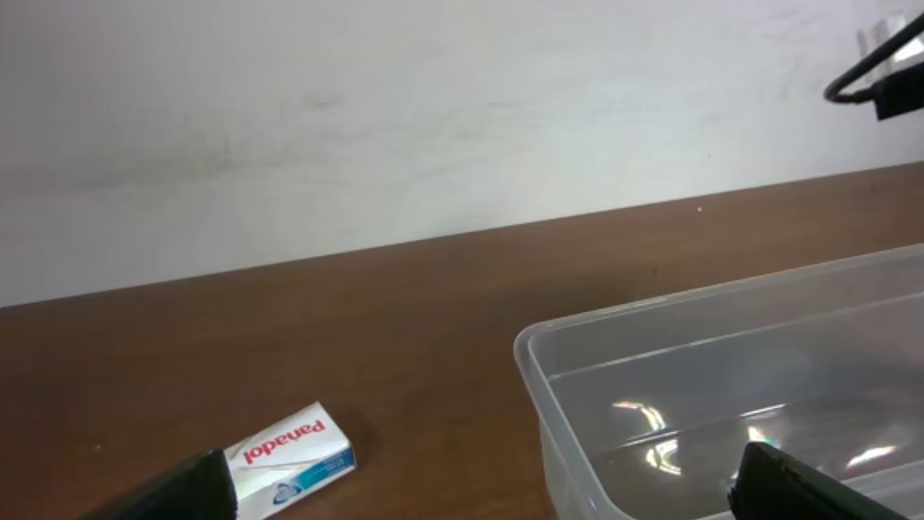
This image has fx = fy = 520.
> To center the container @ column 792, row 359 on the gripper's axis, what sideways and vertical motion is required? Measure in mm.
right by 186 mm and down by 106 mm
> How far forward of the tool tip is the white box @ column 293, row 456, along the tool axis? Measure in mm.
154 mm
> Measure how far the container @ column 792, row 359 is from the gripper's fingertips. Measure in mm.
290 mm
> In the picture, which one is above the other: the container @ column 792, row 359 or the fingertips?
the container @ column 792, row 359
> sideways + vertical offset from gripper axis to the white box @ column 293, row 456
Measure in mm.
left by 113 mm and down by 146 mm
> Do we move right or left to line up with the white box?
left
